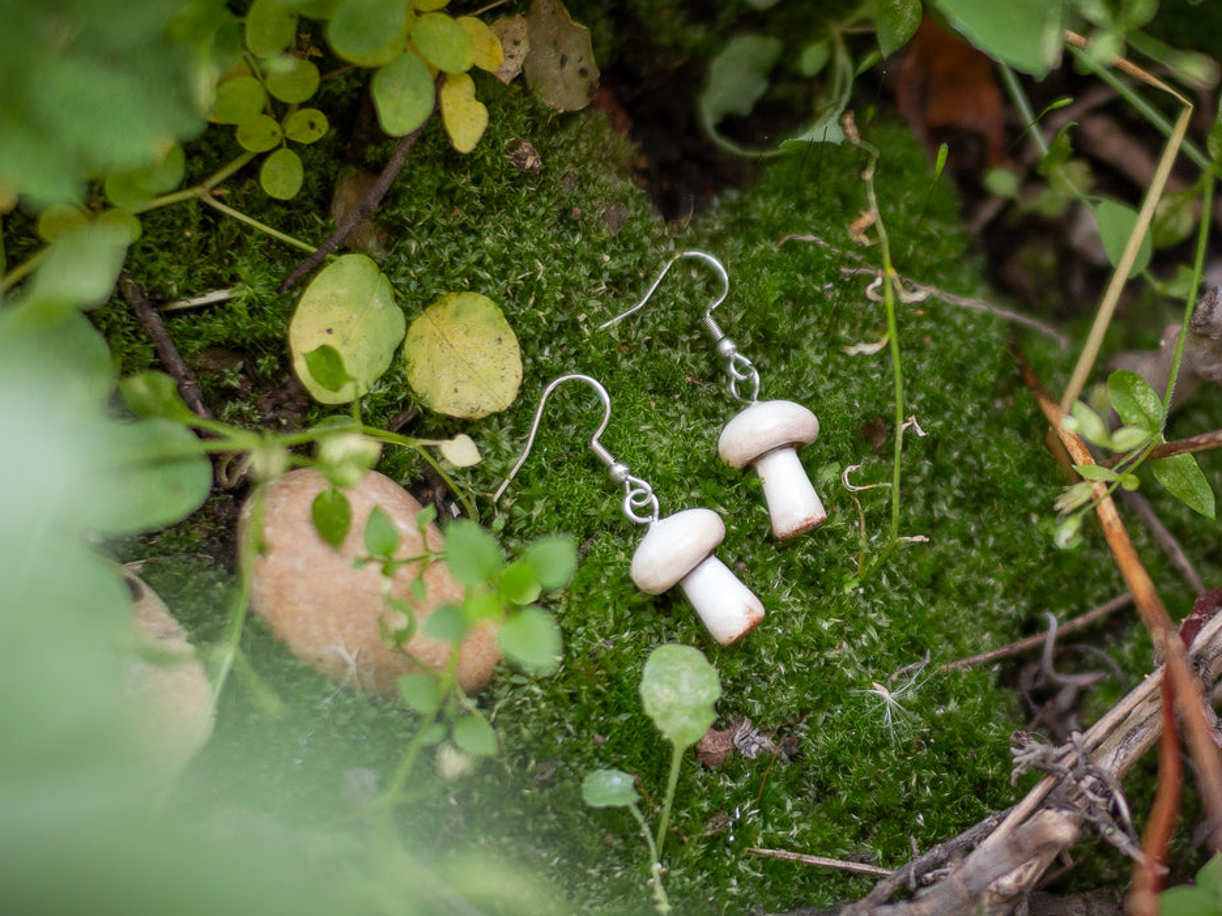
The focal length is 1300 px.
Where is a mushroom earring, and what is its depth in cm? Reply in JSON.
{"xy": [757, 422], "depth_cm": 17.1}
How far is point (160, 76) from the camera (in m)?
0.134
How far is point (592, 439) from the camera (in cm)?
17.4
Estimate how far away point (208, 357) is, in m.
0.167
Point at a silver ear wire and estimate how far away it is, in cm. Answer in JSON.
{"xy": [617, 469], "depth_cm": 17.2}
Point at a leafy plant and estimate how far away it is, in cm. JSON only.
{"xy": [680, 727], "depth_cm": 15.4}
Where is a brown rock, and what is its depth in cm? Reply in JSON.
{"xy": [353, 592], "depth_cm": 15.7}
